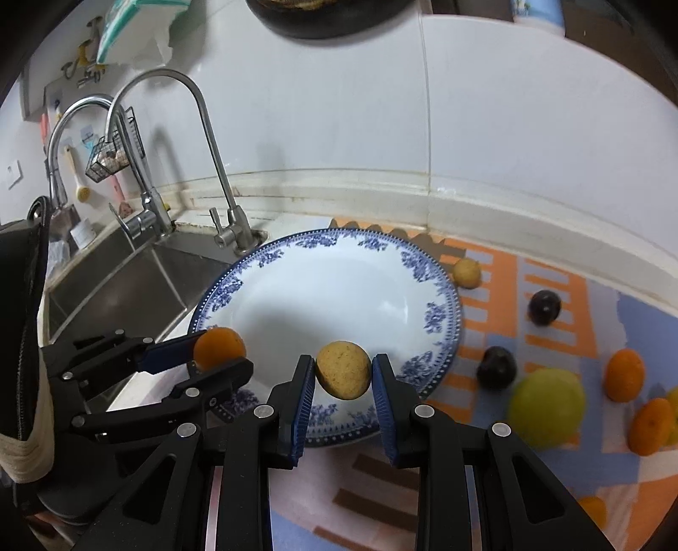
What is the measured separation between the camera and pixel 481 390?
5.48 inches

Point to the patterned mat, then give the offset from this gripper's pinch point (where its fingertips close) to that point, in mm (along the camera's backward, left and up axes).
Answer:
[551, 271], offset (-69, -206, 56)

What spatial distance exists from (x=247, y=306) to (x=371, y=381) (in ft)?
0.475

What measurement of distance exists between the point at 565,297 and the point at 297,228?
0.312m

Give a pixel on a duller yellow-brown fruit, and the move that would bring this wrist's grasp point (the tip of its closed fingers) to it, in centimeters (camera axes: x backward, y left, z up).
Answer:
[344,370], offset (2.1, 0.0, 0.3)

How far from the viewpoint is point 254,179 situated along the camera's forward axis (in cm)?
36.0

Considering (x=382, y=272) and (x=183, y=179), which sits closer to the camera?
(x=382, y=272)

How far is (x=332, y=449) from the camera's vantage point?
0.417 feet

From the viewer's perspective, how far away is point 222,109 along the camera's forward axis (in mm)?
295

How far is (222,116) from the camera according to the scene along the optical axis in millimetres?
305

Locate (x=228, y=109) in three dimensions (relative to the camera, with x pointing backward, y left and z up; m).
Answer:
(-0.293, 0.171, 0.271)

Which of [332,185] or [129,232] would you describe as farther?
[129,232]

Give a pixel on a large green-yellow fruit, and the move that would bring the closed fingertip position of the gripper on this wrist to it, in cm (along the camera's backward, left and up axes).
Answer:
(547,405), offset (3.9, -9.9, -1.9)

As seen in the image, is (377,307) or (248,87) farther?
(248,87)

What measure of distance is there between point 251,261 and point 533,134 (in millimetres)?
312

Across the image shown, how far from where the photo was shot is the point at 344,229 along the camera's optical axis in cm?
27.3

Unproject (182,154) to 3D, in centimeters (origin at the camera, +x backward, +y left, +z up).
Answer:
(-39.9, 32.2, 27.7)

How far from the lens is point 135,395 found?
15.8 cm

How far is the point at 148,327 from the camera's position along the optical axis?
24.9 centimetres

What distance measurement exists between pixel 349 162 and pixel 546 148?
0.225m
